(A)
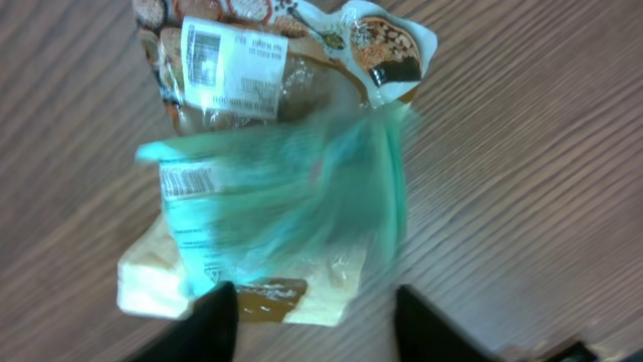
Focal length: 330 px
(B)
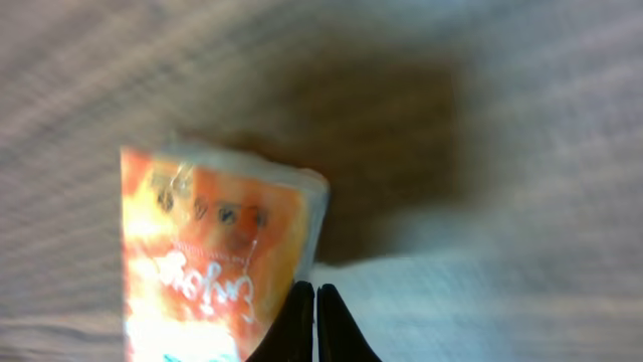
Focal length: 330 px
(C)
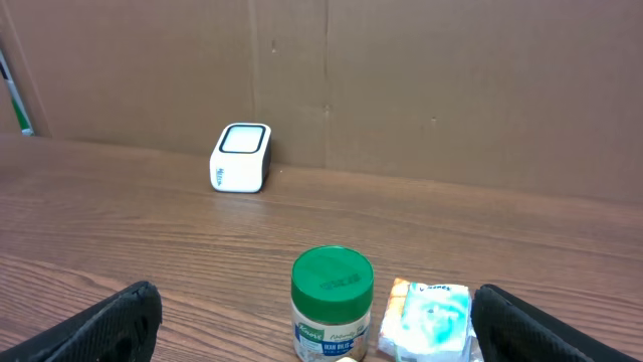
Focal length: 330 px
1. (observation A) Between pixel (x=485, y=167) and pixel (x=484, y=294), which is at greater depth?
pixel (x=484, y=294)
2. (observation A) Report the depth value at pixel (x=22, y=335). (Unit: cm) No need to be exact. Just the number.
23
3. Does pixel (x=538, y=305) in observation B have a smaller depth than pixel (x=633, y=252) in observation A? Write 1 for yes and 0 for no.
1
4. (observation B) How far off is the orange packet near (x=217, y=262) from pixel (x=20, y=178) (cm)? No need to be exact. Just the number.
10
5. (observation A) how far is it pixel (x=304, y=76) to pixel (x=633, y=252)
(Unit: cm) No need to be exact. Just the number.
30
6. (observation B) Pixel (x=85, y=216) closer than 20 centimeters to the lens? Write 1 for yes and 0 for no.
1
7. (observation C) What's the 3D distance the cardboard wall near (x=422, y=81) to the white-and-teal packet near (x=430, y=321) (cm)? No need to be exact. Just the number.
41
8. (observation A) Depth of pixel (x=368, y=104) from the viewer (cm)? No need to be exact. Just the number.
19
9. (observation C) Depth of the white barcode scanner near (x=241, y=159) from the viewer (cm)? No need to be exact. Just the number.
54
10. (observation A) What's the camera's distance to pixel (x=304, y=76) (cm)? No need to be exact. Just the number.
18
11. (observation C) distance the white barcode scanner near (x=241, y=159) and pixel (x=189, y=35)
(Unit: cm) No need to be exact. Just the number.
29
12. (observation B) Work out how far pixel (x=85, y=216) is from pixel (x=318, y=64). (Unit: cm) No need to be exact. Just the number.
11
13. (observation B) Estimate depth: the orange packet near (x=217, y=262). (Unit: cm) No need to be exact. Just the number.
8
